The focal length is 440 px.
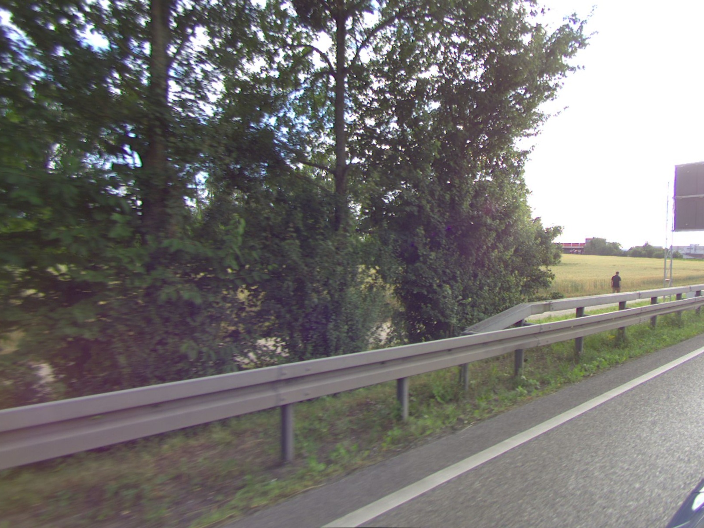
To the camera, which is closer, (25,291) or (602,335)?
(25,291)

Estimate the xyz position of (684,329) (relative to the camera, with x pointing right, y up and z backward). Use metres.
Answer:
(7.28, -1.38, -9.27)

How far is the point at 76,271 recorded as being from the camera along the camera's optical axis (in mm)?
5314

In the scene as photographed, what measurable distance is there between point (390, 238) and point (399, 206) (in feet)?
1.91

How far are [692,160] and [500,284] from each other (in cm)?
2173

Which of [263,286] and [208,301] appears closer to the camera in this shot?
[208,301]

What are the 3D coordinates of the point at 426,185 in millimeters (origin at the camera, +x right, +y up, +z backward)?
(1261, 1276, -7290)

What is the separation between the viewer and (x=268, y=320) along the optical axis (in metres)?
6.62

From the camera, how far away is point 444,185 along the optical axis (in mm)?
8167

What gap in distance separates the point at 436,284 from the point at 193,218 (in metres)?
4.01

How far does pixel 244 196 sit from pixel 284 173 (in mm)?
1259

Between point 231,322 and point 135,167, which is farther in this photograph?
point 231,322

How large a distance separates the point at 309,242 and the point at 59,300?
10.2 ft

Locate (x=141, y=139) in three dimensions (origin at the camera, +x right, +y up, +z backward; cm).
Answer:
(-228, 130, -482)

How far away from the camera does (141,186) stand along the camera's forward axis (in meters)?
4.73

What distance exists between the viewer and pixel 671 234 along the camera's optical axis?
76.0 feet

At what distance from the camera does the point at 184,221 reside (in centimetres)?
613

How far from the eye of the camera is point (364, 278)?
264 inches

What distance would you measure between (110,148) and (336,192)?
2974 millimetres

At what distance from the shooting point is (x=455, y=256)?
26.3ft

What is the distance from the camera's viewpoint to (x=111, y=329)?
4494mm

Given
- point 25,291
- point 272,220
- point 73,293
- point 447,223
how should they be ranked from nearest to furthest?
1. point 25,291
2. point 73,293
3. point 272,220
4. point 447,223

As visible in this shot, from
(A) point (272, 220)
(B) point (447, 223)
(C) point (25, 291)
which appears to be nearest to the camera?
(C) point (25, 291)
